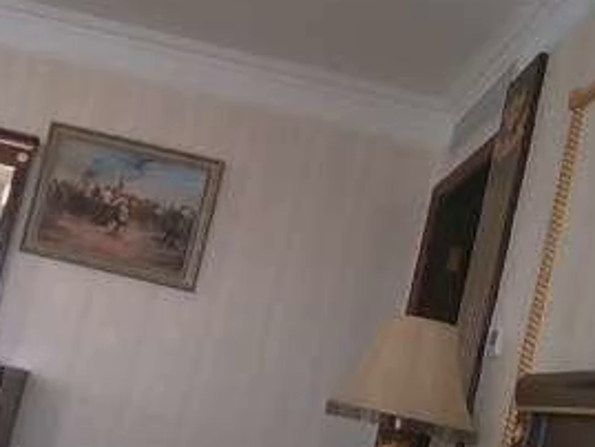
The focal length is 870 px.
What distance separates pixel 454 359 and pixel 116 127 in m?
1.982

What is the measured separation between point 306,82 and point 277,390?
135.5 cm

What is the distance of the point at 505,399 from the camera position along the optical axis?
232.3 cm

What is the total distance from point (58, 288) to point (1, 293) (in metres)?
0.249

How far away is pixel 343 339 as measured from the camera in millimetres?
3734

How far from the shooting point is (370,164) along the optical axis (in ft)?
12.789

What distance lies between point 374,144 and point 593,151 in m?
1.736

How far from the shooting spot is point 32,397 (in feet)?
11.588

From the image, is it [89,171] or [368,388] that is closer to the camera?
[368,388]

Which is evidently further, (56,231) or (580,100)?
(56,231)

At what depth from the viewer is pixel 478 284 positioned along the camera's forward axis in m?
2.810

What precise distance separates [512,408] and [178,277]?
1823 millimetres

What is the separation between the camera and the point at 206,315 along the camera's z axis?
12.097 feet

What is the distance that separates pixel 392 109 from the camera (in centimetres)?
395.5

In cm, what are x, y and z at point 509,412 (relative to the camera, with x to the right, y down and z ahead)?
(53.3, 48.2, 223.7)

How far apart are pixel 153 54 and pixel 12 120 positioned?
690 mm

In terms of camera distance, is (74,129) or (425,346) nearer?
(425,346)

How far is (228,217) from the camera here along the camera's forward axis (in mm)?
3780

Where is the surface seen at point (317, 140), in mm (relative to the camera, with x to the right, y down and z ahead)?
(78, -357, 3891)

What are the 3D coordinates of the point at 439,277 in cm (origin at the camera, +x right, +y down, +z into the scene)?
(56.9, 22.8, 363.3)

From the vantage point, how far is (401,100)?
3966 mm
